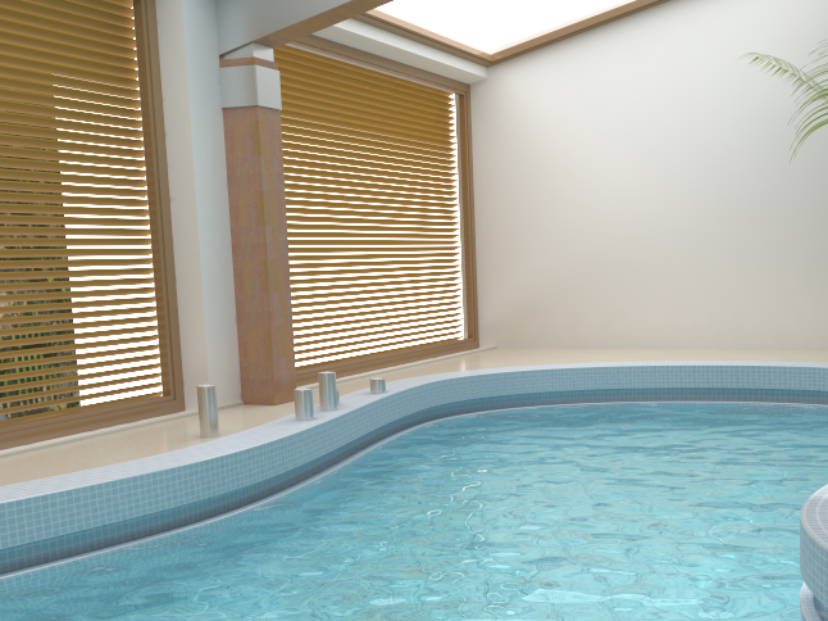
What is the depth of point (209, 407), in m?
7.061
